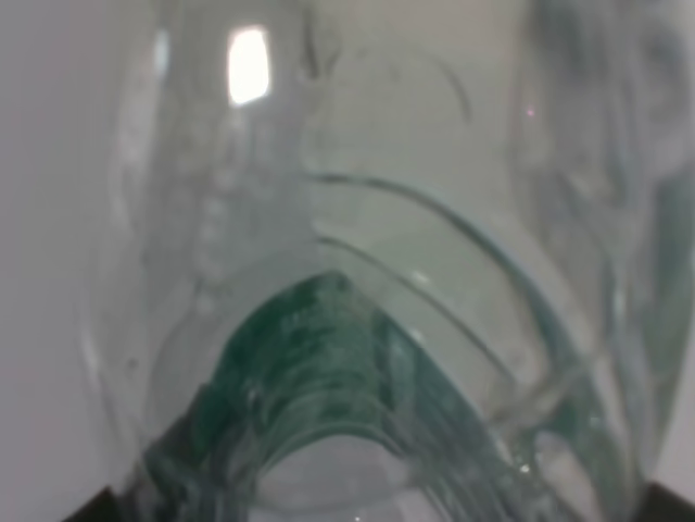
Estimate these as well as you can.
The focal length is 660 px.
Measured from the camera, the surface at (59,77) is 10.8in away.
